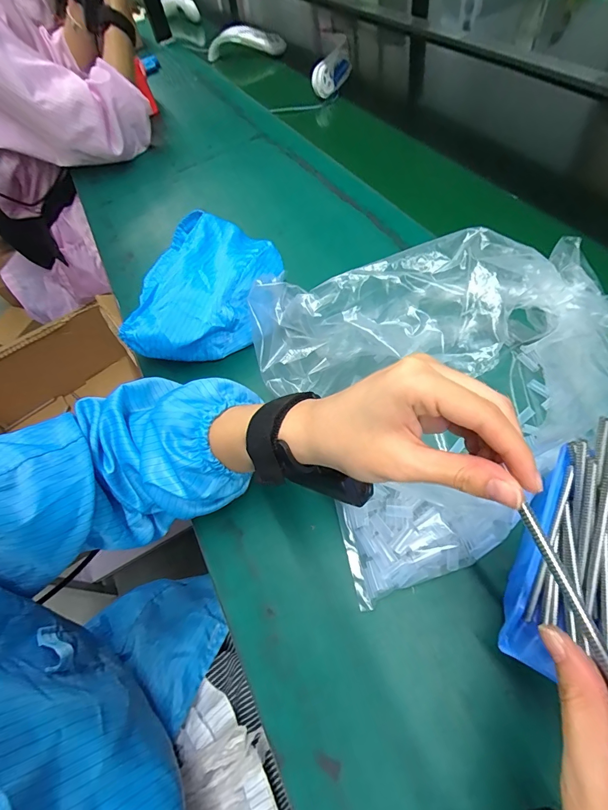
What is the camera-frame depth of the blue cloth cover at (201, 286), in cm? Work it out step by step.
Edges: (218, 216), (148, 358)
True span across the view ~ 18.0 cm
Span in the image = sqrt((218 - 148)**2 + (358 - 216)**2) = 158 px
Focal length ~ 380 px
Distance from the camera = focal length * true span / span in the image = 380 * 18.0 / 158 = 43.3 cm
